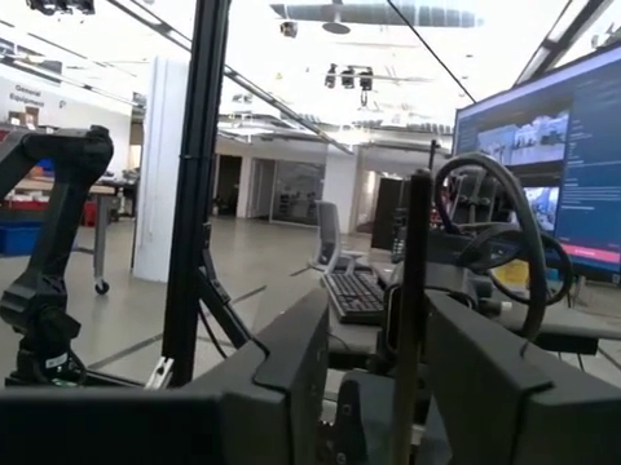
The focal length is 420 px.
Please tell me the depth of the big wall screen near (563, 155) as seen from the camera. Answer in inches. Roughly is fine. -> 32in or so.
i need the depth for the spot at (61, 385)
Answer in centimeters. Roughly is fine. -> Approximately 67cm.
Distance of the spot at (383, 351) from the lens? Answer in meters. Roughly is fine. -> 0.24m.
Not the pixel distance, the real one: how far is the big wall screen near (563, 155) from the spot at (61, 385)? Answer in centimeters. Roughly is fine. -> Somewhere around 98cm.
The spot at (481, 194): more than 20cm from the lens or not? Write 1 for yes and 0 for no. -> 1
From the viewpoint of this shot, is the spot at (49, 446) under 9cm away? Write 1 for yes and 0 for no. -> 1
